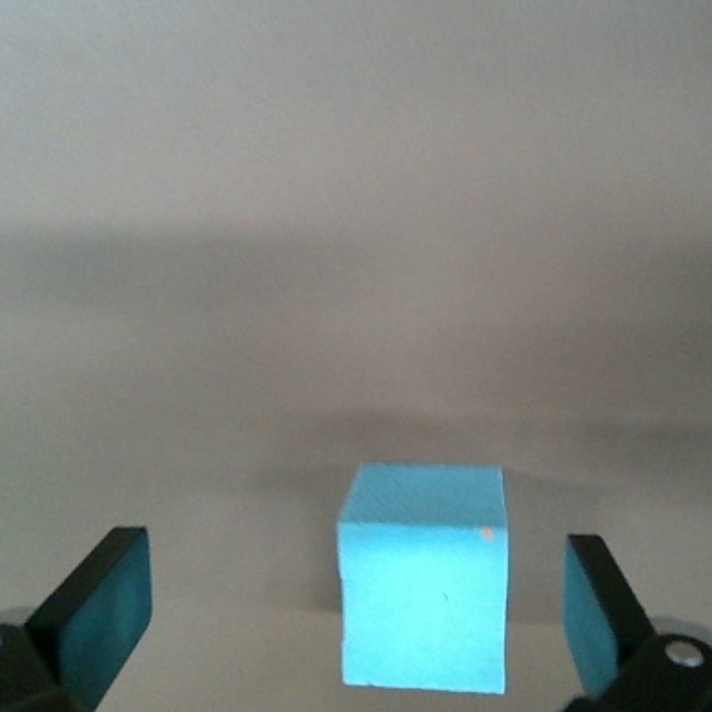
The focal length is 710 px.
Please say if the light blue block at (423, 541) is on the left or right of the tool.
Right.

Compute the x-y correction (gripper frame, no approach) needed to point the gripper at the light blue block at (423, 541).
Right: 0.017 meters, down: 0.026 meters.

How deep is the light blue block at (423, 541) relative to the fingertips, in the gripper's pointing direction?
Around 0.074 meters.

